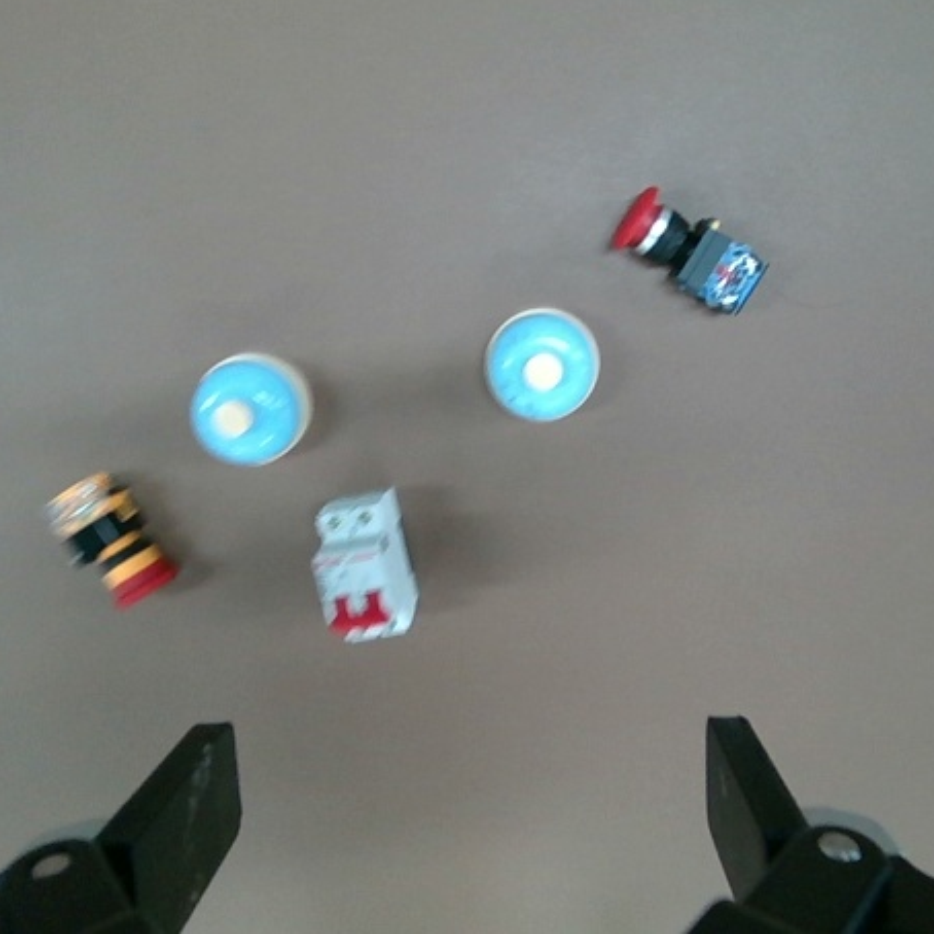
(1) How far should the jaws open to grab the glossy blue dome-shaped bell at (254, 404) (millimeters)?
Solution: 64 mm
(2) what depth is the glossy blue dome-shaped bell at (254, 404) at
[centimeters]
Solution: 43.3 cm
